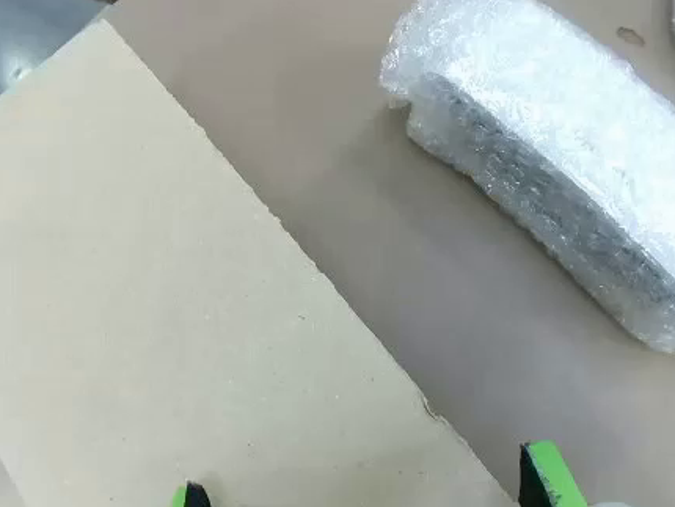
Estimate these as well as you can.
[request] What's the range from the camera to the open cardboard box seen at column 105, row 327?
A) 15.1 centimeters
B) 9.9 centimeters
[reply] A
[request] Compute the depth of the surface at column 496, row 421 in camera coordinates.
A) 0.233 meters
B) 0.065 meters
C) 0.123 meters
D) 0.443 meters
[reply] A
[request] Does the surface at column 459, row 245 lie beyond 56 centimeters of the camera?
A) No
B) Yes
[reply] A
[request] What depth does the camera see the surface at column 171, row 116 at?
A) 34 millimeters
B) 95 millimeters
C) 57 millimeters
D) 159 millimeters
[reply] D
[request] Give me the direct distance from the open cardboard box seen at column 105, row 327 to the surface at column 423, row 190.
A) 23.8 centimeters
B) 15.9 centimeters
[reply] B
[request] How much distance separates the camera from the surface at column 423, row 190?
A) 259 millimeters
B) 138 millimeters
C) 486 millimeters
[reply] A
